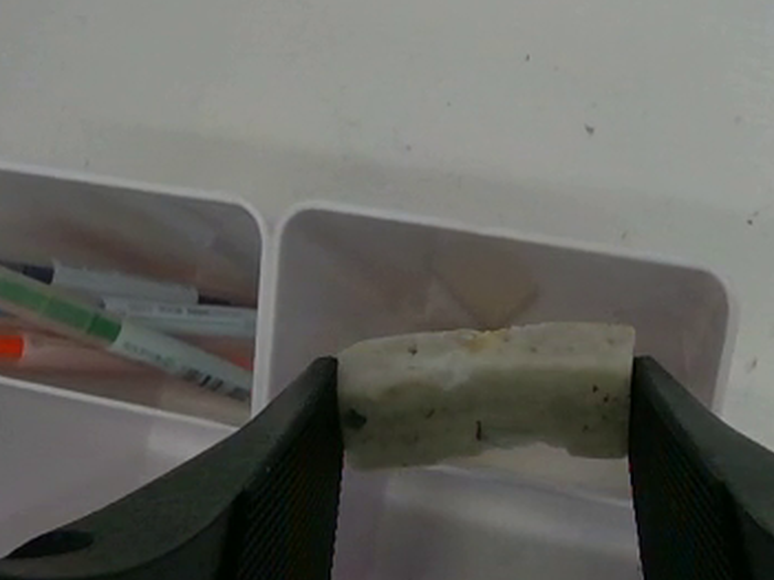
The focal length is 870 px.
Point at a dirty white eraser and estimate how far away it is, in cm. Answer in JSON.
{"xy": [486, 391], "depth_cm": 14.0}
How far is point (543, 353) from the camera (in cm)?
14.1
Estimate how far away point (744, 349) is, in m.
0.292
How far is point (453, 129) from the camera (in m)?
0.330
